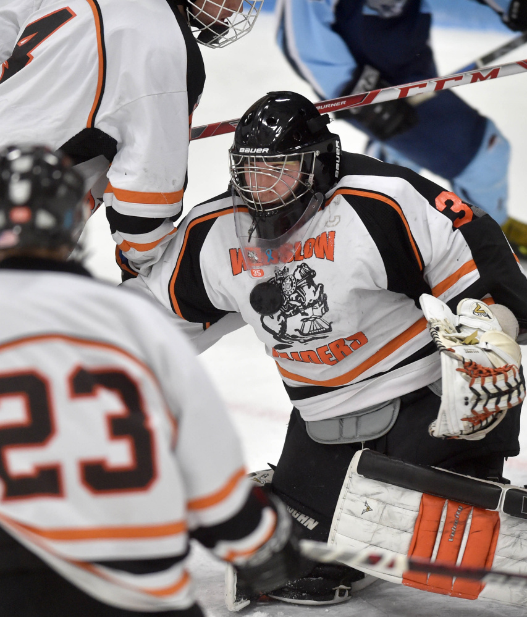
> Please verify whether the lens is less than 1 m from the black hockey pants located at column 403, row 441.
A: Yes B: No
B
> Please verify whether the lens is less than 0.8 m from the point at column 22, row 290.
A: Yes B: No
B
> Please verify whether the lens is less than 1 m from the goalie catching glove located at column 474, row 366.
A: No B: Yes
A
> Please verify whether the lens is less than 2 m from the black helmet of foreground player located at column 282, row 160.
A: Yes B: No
B
